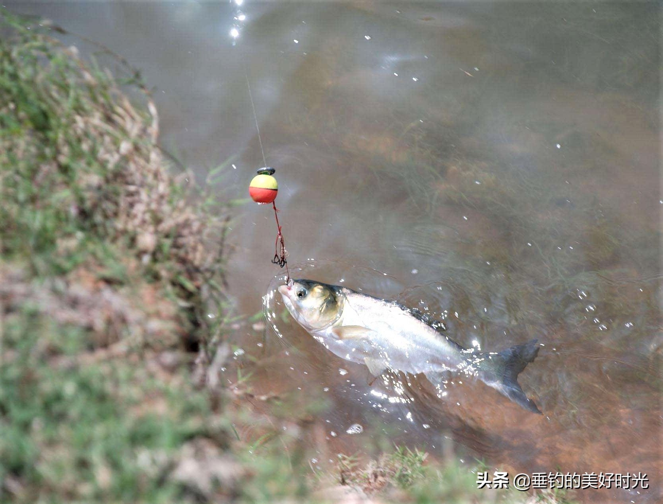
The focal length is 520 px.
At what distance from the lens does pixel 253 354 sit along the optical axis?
4.30 meters

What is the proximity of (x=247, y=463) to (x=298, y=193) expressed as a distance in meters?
3.63

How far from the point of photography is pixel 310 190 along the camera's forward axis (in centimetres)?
521

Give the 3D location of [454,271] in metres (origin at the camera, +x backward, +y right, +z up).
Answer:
(-4.96, 1.17, -0.19)

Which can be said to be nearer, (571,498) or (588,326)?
(571,498)

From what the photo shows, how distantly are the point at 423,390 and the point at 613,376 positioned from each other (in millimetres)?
1644

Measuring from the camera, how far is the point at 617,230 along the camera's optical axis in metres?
5.40

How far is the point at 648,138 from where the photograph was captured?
6.00 metres

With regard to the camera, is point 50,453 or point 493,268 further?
point 493,268

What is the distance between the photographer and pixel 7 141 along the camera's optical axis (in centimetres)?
218

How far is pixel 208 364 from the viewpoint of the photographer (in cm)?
214

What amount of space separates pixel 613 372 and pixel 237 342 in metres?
3.21

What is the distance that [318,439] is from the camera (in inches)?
144

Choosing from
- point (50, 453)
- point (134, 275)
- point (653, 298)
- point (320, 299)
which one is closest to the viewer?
point (50, 453)

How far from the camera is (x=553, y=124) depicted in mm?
5977

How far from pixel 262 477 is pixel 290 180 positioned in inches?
152

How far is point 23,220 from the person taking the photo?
200 cm

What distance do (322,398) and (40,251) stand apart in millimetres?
2670

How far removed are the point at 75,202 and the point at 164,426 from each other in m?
1.02

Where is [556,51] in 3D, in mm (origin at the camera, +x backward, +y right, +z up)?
(-6531, 2830, 2517)

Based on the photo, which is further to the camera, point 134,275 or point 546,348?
point 546,348

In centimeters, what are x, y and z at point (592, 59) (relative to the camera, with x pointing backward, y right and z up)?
(-651, 327, 241)

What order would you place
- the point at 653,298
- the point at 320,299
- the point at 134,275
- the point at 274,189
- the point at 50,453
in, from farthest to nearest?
1. the point at 653,298
2. the point at 320,299
3. the point at 274,189
4. the point at 134,275
5. the point at 50,453
